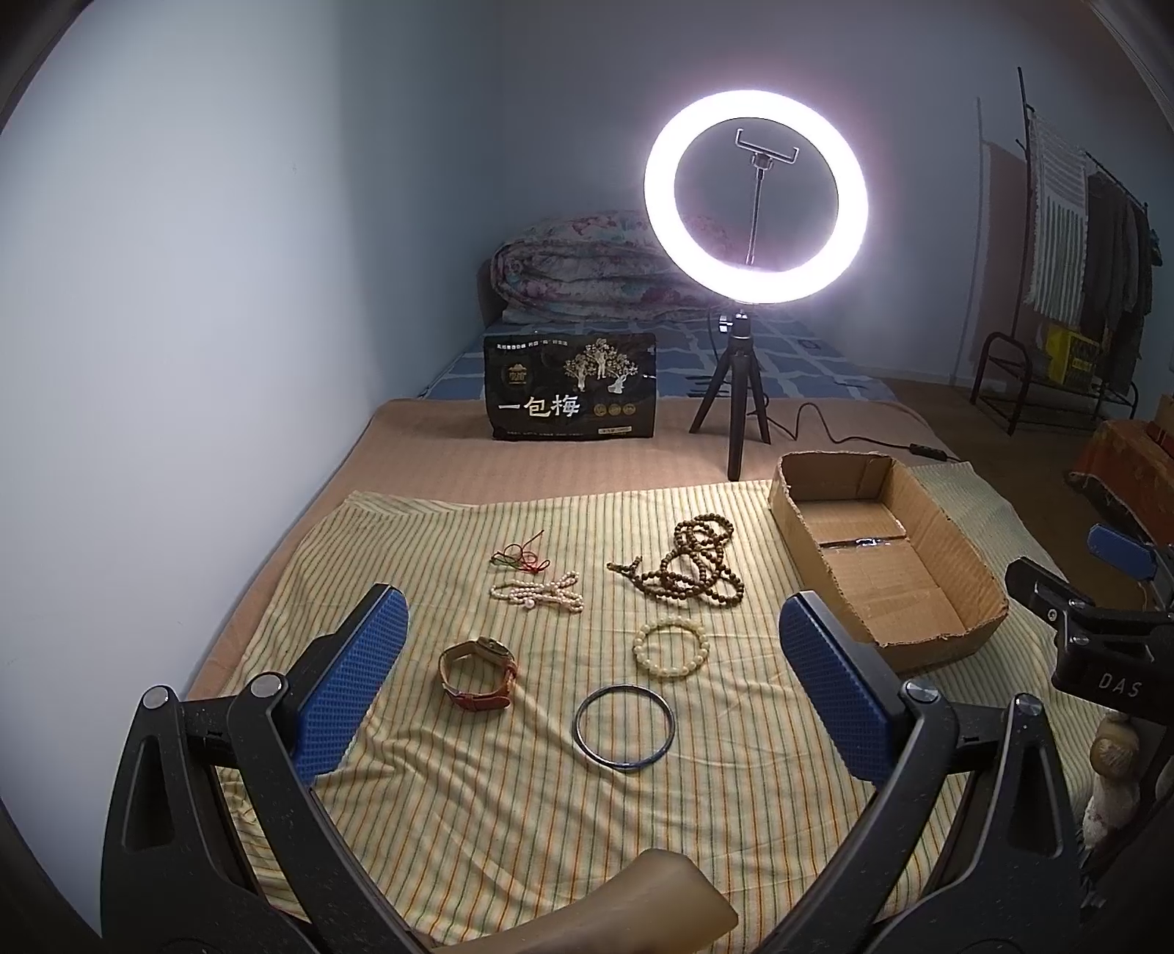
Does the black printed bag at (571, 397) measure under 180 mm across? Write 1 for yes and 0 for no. 1
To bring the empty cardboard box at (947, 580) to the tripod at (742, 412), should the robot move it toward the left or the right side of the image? left
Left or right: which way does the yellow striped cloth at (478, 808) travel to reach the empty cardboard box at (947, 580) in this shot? right
